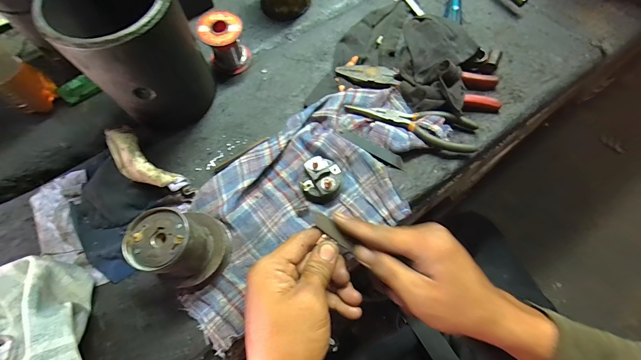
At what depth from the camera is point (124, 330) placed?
274mm

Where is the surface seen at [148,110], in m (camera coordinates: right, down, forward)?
(-0.184, -0.075, 0.305)

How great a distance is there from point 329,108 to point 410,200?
0.471 feet

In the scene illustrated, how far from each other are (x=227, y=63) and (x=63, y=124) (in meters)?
0.215

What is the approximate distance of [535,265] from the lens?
109.6 cm

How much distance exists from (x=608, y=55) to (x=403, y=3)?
0.287 metres

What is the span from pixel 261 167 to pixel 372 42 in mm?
239

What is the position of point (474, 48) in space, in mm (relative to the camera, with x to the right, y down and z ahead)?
(190, -163, 351)

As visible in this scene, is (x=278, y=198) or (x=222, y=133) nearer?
(x=278, y=198)

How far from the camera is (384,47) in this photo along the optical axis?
385 millimetres

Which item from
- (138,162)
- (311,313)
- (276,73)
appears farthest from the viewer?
(276,73)

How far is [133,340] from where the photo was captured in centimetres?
27.0

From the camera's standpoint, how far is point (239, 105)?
1.190ft

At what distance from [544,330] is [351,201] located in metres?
0.189

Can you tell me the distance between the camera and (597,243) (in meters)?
1.177

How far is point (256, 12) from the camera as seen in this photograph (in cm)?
42.5

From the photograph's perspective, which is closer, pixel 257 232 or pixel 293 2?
pixel 257 232

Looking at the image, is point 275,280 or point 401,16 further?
point 401,16

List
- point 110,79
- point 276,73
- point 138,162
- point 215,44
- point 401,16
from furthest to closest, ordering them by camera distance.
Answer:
point 401,16 → point 276,73 → point 215,44 → point 138,162 → point 110,79

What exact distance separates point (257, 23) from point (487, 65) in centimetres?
32.2

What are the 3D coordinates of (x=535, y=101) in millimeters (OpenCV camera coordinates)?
(268, -98, 355)

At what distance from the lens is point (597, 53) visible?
0.383 m

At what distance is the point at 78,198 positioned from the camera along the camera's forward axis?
11.90 inches
